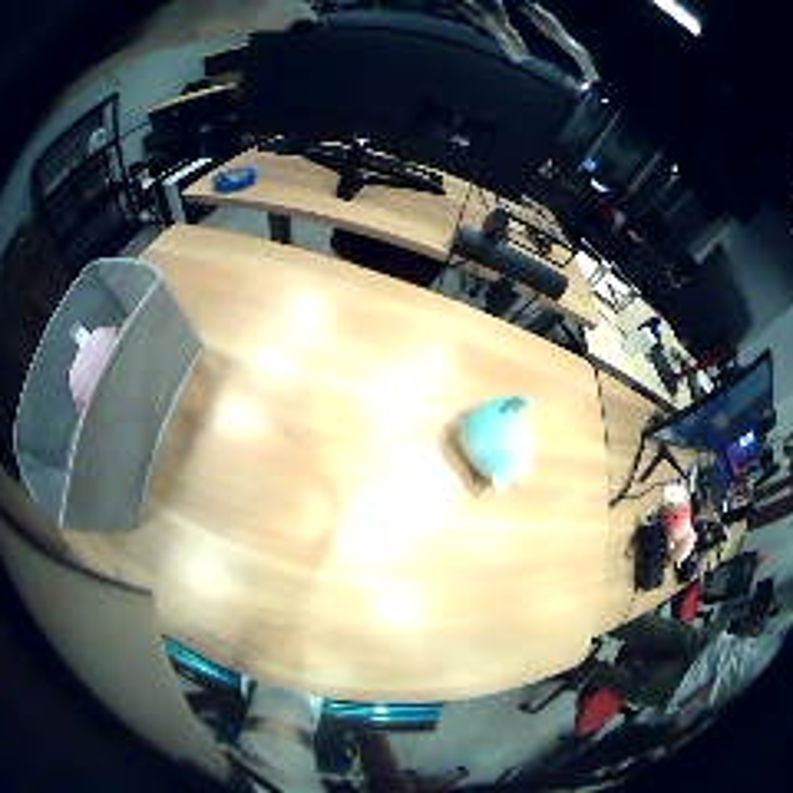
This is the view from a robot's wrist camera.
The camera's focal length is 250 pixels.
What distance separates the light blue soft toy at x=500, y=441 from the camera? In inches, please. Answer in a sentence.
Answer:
From the lens, the light blue soft toy at x=500, y=441 is about 12.3 inches away.
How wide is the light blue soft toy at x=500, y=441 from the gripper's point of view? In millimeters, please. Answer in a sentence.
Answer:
To grasp the light blue soft toy at x=500, y=441, the gripper must open about 103 millimeters.
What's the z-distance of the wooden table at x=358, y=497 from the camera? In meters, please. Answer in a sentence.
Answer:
The wooden table at x=358, y=497 is at a depth of 0.307 meters.
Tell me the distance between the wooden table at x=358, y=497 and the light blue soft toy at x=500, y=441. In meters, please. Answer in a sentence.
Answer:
The distance separating the wooden table at x=358, y=497 and the light blue soft toy at x=500, y=441 is roughly 0.206 meters.
